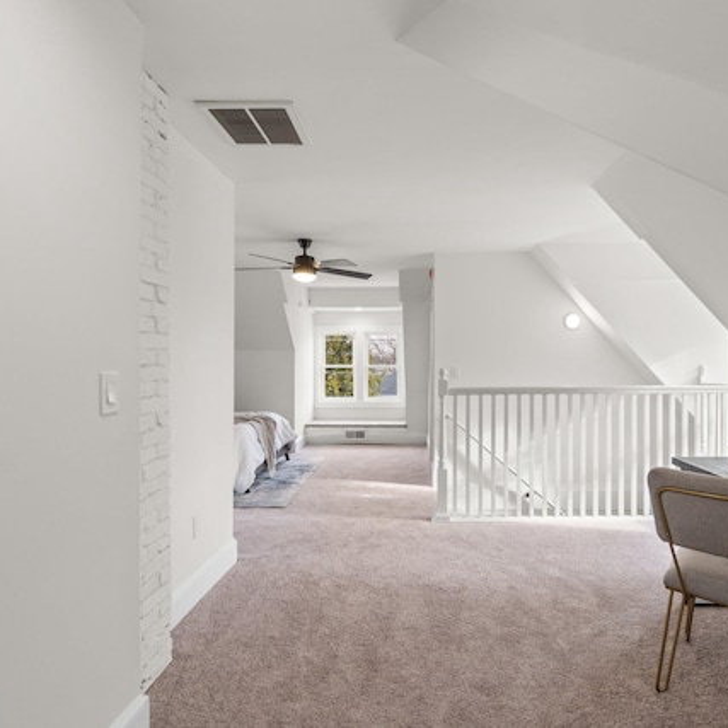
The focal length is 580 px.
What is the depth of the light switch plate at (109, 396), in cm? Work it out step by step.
Edge pixels: (108, 371), (109, 415)
True size ~ 13.5 cm
Apparent size = sqrt((109 - 108)**2 + (415 - 371)**2) = 44 px
Depth = focal length * true size / apparent size = 580 * 13.5 / 44 = 178.0 cm
